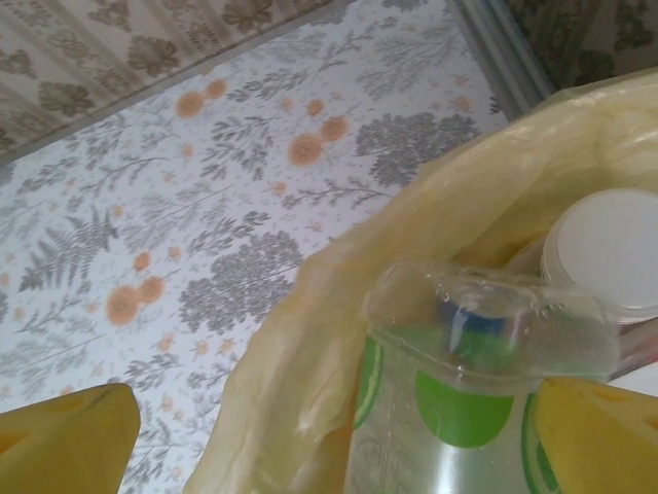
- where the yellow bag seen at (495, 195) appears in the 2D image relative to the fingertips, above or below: above
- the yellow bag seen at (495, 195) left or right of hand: right
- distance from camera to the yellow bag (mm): 121
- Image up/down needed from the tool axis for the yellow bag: up
